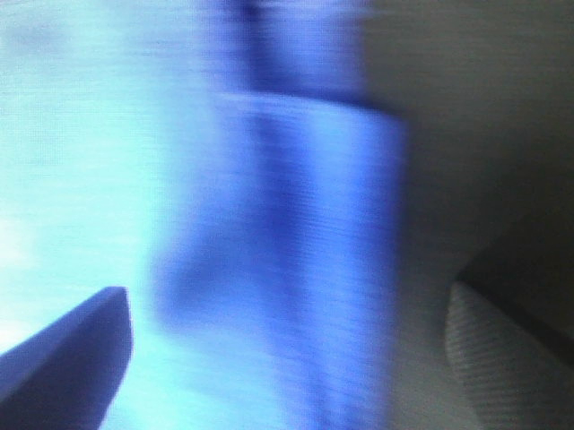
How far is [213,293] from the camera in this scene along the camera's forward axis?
12.5 centimetres

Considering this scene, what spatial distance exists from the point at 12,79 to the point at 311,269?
0.101m

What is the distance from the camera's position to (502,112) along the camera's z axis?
86 mm

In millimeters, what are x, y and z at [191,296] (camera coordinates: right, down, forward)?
(-27, 28, 128)

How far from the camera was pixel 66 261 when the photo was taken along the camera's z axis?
14.3 centimetres

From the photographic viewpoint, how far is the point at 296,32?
9.6 centimetres

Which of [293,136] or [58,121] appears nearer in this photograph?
[293,136]

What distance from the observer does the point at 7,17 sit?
0.124 metres

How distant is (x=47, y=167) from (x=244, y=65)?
7.2 cm

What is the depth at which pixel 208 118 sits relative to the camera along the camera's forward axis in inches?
4.32

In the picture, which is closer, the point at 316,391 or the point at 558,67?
the point at 558,67

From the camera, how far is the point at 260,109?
10.4 cm

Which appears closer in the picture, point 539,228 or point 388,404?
point 539,228

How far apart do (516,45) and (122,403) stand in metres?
0.153

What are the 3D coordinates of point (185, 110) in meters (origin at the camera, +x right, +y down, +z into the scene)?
(-0.025, -0.022, 0.112)

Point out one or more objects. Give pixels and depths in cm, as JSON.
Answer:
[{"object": "towel", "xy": [134, 179], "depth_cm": 12.4}]

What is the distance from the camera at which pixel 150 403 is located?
14.6 centimetres

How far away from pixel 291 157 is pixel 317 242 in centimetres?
2.2
